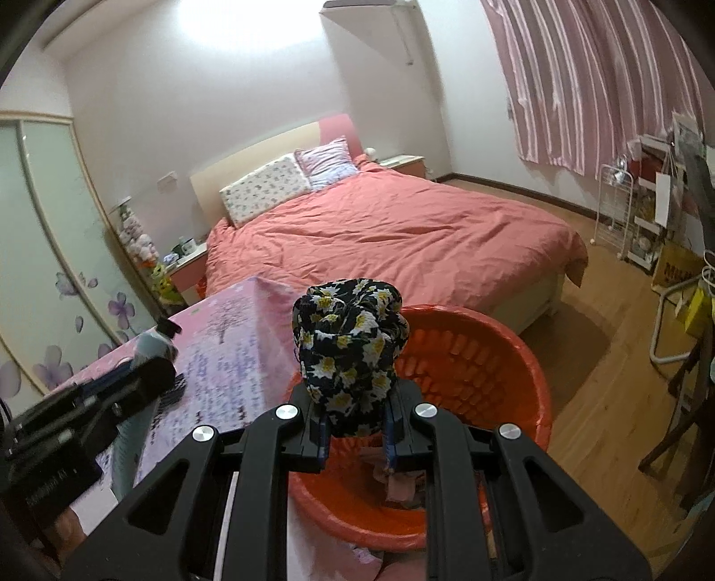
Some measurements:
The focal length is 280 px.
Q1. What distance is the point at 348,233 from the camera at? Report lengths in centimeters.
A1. ~123.8 centimeters

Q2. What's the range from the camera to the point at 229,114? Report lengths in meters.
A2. ~1.744 meters

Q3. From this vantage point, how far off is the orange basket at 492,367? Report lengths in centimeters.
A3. ~29.2 centimeters

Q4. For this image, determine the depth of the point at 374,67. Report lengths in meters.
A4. ~1.988 meters

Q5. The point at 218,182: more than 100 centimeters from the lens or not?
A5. yes

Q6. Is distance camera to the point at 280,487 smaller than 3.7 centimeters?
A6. no

